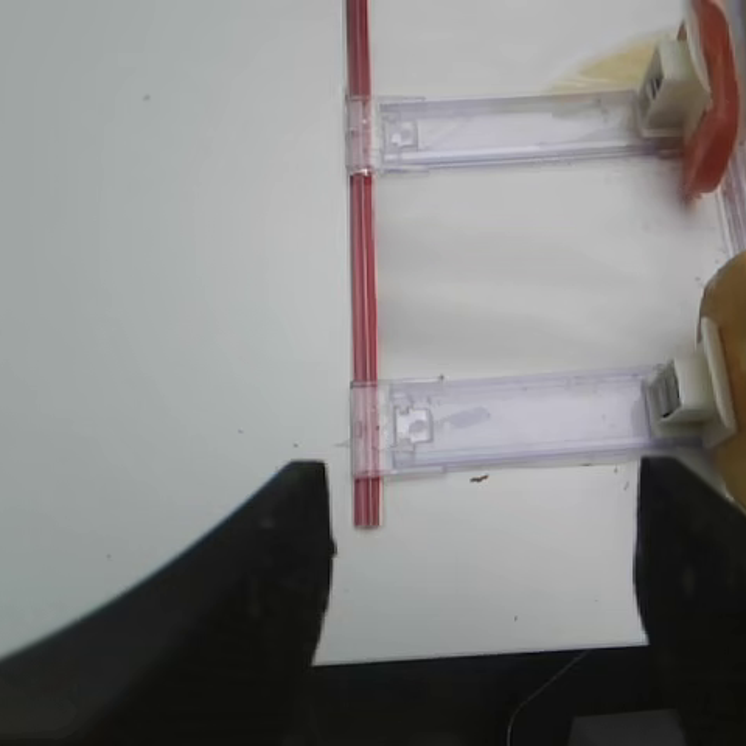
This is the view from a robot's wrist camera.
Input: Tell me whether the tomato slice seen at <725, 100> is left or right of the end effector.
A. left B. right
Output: B
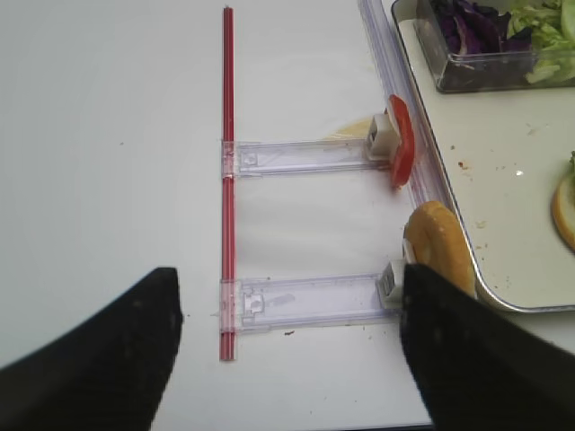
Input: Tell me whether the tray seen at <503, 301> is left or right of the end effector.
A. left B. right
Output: B
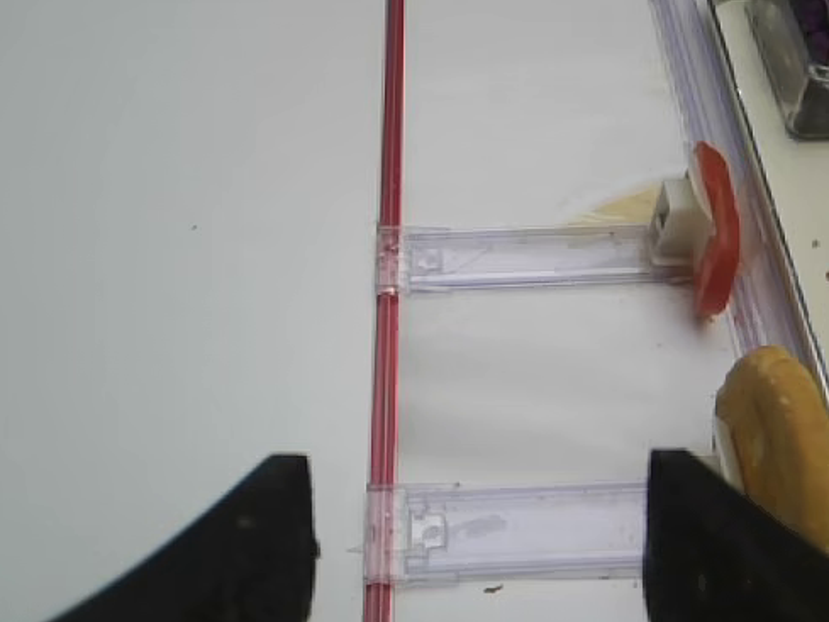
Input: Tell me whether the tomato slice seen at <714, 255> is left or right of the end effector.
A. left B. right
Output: B
